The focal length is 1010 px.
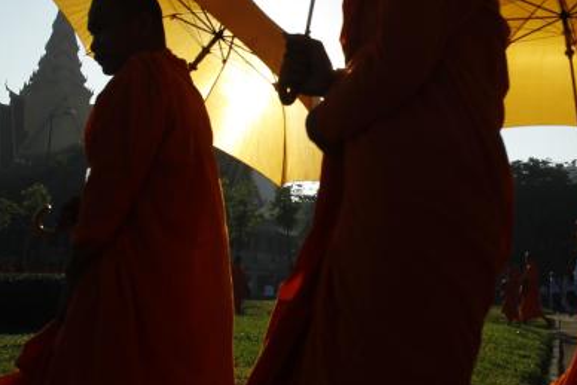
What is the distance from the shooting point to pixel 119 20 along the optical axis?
4.11m

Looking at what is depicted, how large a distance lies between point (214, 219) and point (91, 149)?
1.69 ft

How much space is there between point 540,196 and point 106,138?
240 ft

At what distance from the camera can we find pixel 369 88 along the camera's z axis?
2.18 m

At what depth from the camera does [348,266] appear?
2216mm

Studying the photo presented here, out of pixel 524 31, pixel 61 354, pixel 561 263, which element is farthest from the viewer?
pixel 561 263

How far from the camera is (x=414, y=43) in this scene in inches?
85.2

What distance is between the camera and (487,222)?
7.33ft

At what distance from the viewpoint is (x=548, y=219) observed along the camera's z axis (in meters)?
72.9

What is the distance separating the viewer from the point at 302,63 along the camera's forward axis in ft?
7.82

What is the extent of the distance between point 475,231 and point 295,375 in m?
0.53

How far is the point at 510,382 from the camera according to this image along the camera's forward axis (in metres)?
10.2

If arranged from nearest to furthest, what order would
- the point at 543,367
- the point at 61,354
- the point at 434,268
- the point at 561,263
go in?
1. the point at 434,268
2. the point at 61,354
3. the point at 543,367
4. the point at 561,263

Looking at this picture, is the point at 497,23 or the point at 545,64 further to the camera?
the point at 545,64

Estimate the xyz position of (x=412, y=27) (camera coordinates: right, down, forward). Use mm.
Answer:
(266, -356, 2163)

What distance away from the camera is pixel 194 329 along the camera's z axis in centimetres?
374

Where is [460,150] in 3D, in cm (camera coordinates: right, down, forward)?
(38, -9, 221)

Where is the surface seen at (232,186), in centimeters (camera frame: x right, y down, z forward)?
(-310, -40, 5956)

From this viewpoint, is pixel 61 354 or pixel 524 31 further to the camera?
pixel 524 31

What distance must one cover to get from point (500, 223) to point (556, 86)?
17.1ft

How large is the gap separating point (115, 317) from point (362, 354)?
5.32 ft

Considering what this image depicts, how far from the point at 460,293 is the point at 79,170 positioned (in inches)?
2726

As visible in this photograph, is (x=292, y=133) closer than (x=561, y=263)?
Yes
